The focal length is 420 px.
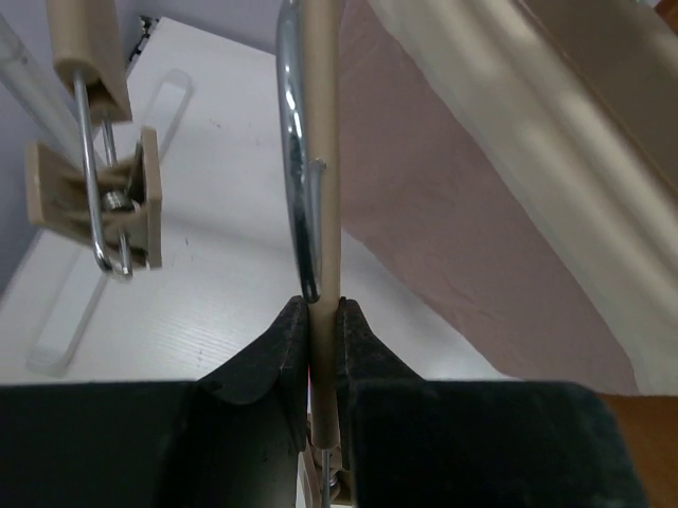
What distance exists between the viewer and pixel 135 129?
1.628 feet

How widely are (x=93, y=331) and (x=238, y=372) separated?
0.43 meters

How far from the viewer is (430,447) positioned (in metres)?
0.03

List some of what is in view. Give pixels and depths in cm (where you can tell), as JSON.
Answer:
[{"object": "chrome hook", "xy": [295, 159], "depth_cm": 11.3}, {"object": "empty clip", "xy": [101, 201]}]

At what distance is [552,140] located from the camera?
0.600ft

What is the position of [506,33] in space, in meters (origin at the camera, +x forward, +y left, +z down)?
(0.183, -0.073, -0.101)

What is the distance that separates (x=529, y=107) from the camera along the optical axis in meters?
0.19

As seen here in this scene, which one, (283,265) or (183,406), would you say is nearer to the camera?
(183,406)

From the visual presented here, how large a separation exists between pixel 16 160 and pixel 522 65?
49.7cm

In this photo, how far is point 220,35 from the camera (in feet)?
1.86

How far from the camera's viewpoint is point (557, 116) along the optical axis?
0.18m

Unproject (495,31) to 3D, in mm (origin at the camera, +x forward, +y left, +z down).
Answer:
(187, -70, -105)

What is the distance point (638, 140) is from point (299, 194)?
0.13m

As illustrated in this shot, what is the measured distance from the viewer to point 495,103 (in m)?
0.20

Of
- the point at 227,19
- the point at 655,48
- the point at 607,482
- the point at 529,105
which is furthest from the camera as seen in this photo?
the point at 227,19

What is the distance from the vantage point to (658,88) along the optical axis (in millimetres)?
143

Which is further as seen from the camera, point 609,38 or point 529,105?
point 529,105

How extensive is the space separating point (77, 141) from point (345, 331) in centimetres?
33.0
